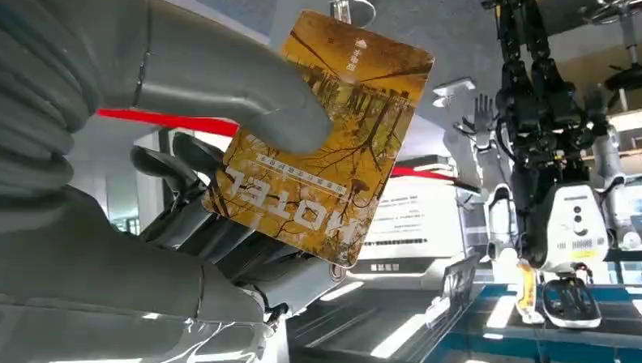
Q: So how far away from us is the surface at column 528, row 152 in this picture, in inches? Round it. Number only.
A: 66
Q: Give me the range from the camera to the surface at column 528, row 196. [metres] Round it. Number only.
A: 1.69
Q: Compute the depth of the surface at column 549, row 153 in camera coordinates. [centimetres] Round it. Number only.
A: 164
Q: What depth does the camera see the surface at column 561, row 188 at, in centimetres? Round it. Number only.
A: 158
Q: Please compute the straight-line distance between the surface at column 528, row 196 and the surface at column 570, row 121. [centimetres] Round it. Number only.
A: 41
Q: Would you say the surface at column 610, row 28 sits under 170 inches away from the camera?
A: Yes
